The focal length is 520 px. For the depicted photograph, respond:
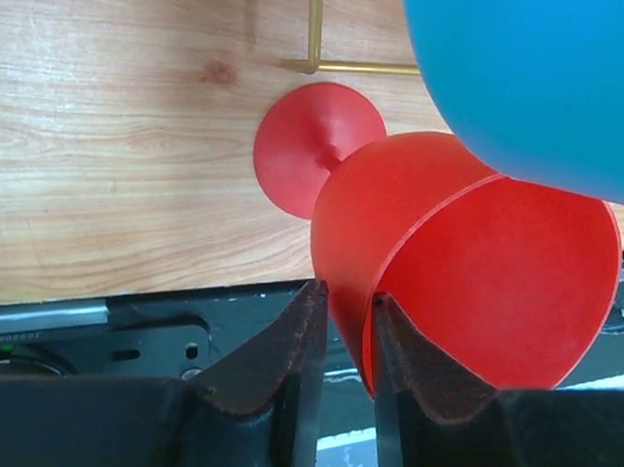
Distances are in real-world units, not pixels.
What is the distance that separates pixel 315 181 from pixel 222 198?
0.051m

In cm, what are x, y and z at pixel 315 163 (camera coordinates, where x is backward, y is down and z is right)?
(-28.1, -3.8, 0.2)

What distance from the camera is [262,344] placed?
3.91 inches

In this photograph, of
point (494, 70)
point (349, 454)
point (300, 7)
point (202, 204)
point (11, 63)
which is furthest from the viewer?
point (349, 454)

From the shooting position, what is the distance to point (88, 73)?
0.238 m

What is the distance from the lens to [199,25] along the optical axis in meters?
0.242

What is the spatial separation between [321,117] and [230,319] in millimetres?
126

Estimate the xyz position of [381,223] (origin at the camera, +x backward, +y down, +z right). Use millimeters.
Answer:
(-137, -3, 19)

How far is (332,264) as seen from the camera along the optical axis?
0.156 m

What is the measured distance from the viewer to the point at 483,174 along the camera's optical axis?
5.07 inches

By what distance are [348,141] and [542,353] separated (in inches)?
6.03

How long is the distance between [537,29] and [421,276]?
151mm

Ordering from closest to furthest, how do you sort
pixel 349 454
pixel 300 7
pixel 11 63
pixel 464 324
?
pixel 464 324 < pixel 11 63 < pixel 300 7 < pixel 349 454

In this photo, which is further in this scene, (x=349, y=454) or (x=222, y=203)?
(x=349, y=454)

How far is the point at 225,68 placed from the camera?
0.253 m

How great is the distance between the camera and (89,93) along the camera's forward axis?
0.241 m

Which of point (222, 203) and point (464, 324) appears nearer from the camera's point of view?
point (464, 324)

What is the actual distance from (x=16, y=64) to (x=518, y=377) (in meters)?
0.238

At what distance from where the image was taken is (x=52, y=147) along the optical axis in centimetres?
24.5

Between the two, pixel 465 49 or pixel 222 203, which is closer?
pixel 465 49

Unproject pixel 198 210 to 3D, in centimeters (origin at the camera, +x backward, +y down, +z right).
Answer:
(-27.6, -1.2, -5.9)

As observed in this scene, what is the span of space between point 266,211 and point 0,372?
15.0cm

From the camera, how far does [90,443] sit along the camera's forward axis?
0.033 metres
